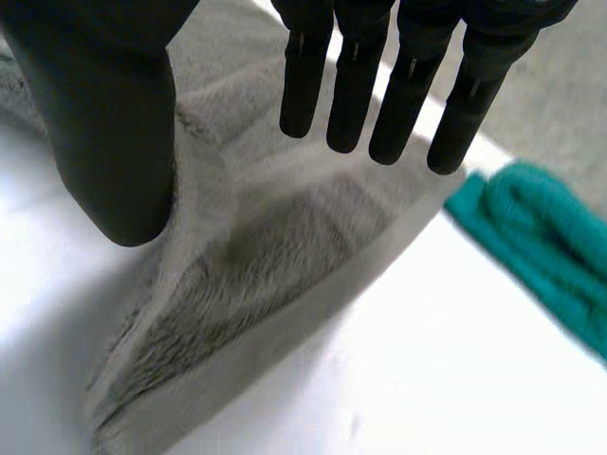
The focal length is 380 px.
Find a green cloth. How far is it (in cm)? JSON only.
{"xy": [524, 215], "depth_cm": 27.5}
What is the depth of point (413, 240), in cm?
27.3
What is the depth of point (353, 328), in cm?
22.0
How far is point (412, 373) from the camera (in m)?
0.22
